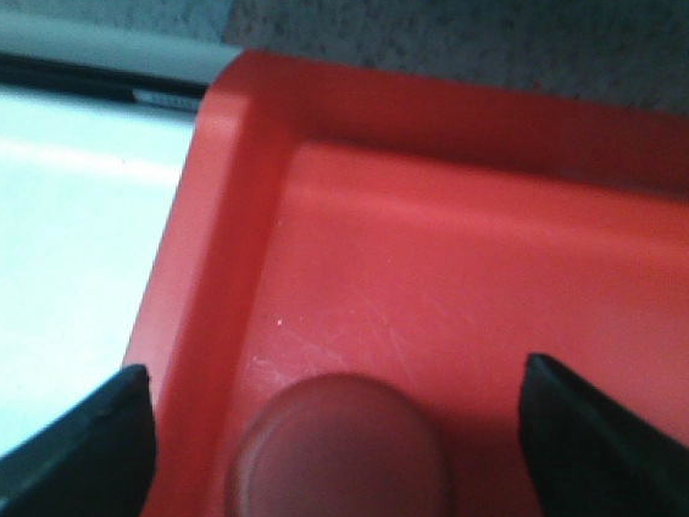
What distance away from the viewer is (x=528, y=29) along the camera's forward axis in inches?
4.95

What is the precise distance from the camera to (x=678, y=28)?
0.389ft

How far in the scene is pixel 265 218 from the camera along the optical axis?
18.6cm

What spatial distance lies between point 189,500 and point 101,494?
0.073 m

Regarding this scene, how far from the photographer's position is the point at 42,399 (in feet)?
0.582

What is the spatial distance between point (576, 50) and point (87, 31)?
12.7cm

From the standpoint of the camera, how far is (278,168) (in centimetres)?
19.2

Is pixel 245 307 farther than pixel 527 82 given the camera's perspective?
Yes

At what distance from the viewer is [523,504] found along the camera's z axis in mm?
167

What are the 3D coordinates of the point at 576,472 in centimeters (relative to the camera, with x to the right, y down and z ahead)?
(3.6, 3.3, 9.5)

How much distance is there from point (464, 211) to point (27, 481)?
5.84 inches

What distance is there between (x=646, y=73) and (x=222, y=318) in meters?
0.120

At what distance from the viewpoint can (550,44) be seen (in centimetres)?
12.9

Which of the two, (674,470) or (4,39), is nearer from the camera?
(674,470)

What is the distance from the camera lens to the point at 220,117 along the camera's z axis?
0.560ft

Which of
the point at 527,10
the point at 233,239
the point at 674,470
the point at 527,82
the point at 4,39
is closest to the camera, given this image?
the point at 674,470

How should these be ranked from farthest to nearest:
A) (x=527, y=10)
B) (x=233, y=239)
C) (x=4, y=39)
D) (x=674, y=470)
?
(x=4, y=39) > (x=233, y=239) > (x=527, y=10) > (x=674, y=470)

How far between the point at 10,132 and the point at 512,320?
17.8cm

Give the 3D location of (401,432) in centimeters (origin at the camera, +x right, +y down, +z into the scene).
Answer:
(1.6, 4.8, 16.8)

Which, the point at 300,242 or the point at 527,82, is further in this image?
the point at 300,242

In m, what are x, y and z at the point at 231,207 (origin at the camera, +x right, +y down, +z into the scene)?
(-0.032, -0.014, 0.169)

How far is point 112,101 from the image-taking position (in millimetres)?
208

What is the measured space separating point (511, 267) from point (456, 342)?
3.0cm
